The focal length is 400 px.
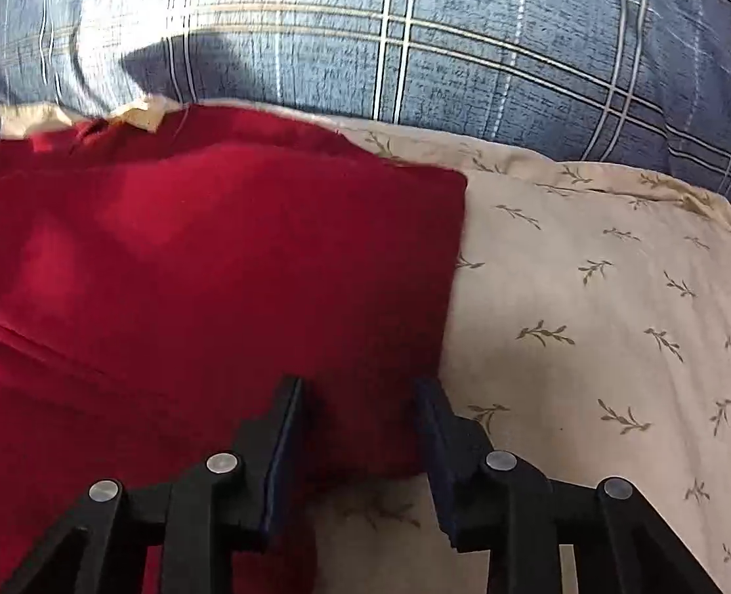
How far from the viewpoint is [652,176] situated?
23.5cm

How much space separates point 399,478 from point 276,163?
0.142 meters

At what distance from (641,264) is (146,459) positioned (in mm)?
251

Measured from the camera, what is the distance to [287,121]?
0.762 feet

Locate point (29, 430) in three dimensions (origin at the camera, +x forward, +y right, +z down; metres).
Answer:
(0.110, -0.130, 0.054)

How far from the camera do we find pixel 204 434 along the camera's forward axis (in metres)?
0.121

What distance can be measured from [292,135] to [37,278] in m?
0.163

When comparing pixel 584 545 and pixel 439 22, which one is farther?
pixel 439 22

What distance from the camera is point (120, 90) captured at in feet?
0.829

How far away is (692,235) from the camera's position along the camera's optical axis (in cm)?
21.0

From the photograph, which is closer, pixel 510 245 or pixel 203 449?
pixel 203 449

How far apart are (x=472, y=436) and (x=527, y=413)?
6.8 cm

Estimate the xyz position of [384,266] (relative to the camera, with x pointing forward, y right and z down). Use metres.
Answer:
(0.159, 0.007, -0.012)

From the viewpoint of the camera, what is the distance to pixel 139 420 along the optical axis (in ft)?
0.396

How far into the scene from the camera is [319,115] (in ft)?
0.843

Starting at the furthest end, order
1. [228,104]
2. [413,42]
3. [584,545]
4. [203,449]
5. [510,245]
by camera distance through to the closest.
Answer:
[228,104]
[413,42]
[510,245]
[203,449]
[584,545]

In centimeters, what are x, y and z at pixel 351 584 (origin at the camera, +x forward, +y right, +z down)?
(10.6, -0.4, 9.2)

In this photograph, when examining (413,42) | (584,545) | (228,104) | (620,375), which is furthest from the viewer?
(228,104)

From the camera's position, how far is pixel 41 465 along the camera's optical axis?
4.07 inches

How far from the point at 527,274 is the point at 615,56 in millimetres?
168

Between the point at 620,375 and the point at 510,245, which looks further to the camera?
the point at 510,245

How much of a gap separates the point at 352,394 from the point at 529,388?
7.1 centimetres

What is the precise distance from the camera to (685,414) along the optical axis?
5.49 inches
